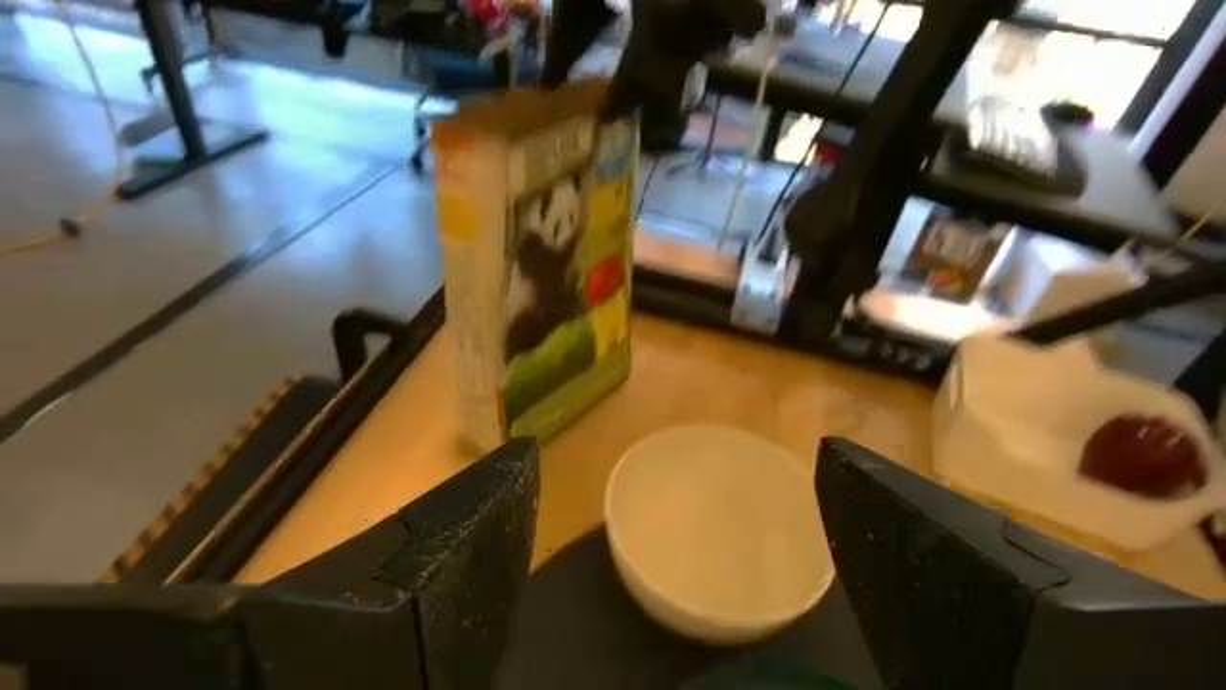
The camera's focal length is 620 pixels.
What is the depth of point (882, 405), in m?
0.614
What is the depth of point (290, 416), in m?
1.571
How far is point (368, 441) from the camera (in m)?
0.499
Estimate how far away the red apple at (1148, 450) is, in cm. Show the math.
Actual size ~ 6.5 cm
Edges: (1134, 491), (1161, 417)
Apparent size = sqrt((1161 - 1134)**2 + (491 - 417)**2) = 79 px
Depth = focal length * actual size / apparent size = 620 * 6.5 / 79 = 51.0 cm
